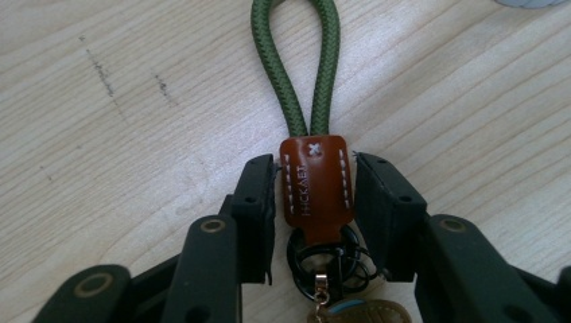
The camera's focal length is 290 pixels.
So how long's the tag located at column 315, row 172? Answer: Approx. 0.033 m.
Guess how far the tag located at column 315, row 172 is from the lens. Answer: Approx. 0.089 m.
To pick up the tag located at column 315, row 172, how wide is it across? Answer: Approx. 0.021 m.
